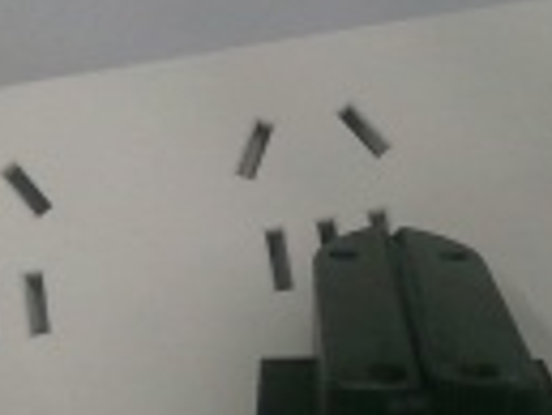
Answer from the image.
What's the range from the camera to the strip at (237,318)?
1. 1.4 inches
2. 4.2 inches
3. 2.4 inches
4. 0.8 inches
2
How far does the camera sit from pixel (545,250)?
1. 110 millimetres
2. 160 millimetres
1
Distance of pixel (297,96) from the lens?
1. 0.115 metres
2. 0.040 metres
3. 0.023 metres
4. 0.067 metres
1
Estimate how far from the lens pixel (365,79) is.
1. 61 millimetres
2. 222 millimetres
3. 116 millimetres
3
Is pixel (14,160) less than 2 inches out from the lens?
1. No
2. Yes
1
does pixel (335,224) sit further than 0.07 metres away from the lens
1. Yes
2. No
1
